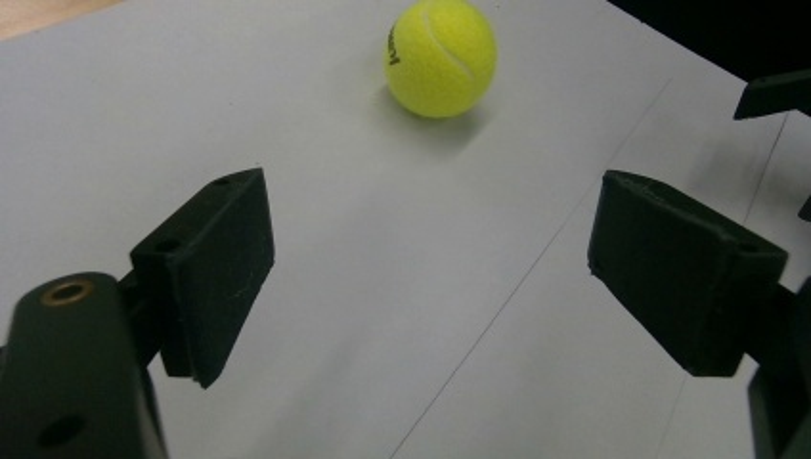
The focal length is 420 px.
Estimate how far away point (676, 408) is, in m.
0.200
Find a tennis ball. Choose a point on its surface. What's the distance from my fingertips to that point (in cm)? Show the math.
Where the fingertips would meet: at (423, 211), depth ≈ 10.8 cm
Tennis ball: at (440, 56), depth ≈ 21.7 cm
Forward = object depth - fingertip depth = 21.7 - 10.8 = 10.9 cm
Right of the fingertips ≈ 1.4 cm
Down from the fingertips ≈ -8.6 cm
Distance = √(forward² + right² + down²) = √(10.9² + 1.4² + (-8.6)²) = 14.0 cm
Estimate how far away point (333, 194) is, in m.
0.221
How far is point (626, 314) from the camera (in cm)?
22.2
